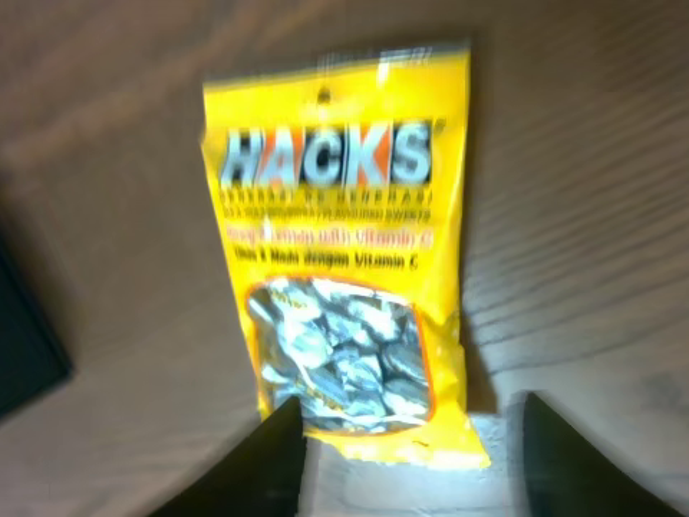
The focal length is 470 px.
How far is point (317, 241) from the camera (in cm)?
17.2
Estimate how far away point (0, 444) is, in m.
0.310
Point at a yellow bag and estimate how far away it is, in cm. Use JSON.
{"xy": [335, 137], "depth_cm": 17.2}
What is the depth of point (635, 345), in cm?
18.2
